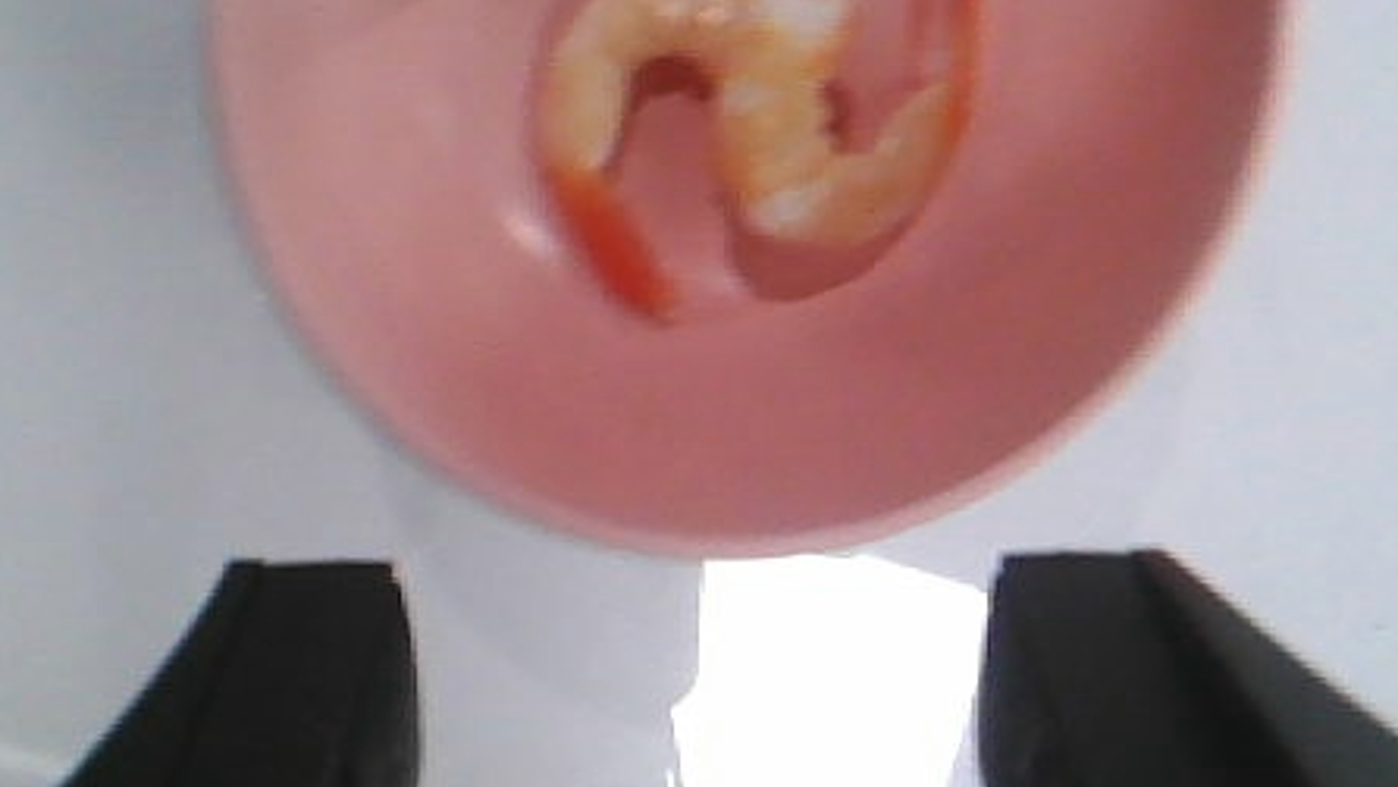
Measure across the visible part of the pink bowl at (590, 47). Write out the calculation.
Actual span: about 13.3 cm
Edges: (217, 47), (1277, 47)
Apparent span = 1277 - 217 = 1060 px
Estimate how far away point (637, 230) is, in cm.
24.5
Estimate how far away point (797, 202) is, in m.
0.234
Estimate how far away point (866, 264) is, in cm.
24.3
